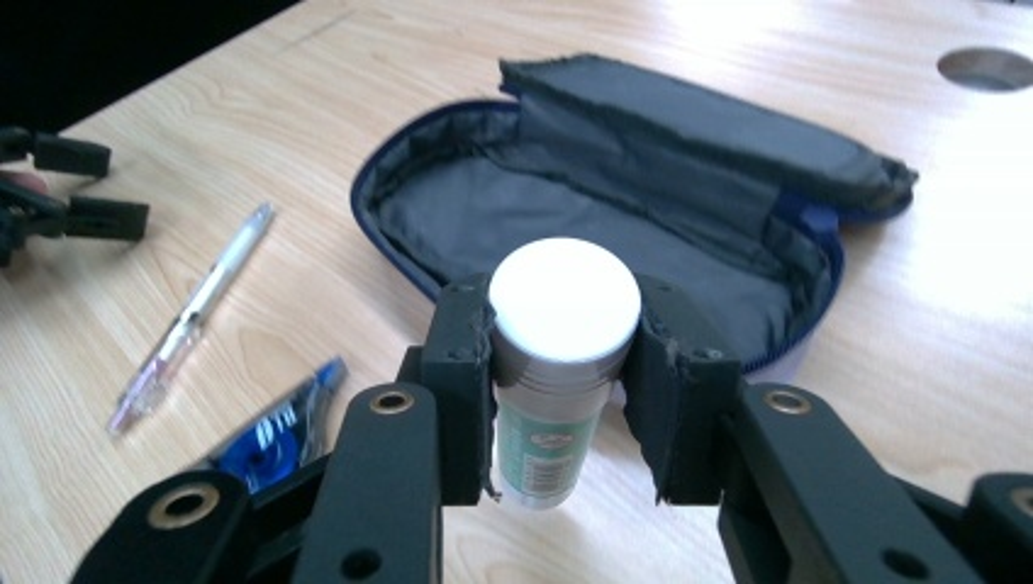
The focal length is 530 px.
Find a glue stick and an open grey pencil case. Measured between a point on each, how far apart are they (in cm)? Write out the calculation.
Glue stick: pixel (561, 300), depth ≈ 9.1 cm
Open grey pencil case: pixel (634, 220), depth ≈ 26.6 cm
Offset in the image plane ≈ 6.4 cm
Depth offset = 26.6 - 9.1 = 17.5 cm
Distance = sqrt(offset in the image plane^2 + depth offset^2) = sqrt(6.4^2 + 17.5^2) = 18.6 cm
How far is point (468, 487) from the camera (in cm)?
7.9
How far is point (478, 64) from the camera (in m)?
0.399
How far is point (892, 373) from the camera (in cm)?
20.6
